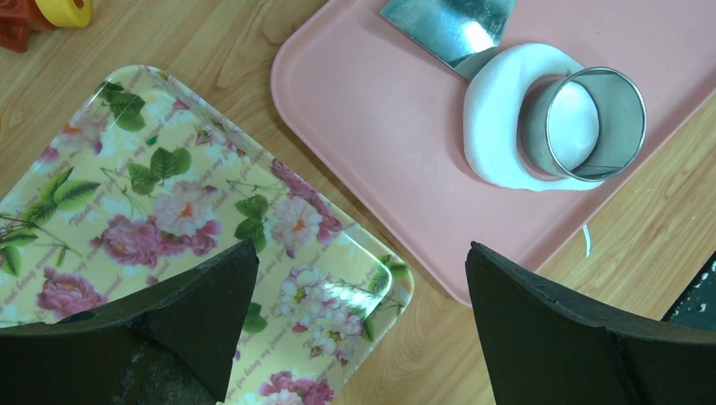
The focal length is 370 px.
Distance from the fingertips to the scraper at (456, 27): 0.162 meters.
Ignoring sideways offset, the soft white dough crescent at (530, 61) is ahead of the fingertips along the tool axis by 0.137 meters.
With respect to the gripper tips, the lateral displacement of the soft white dough crescent at (530, 61) is 0.107 meters right.
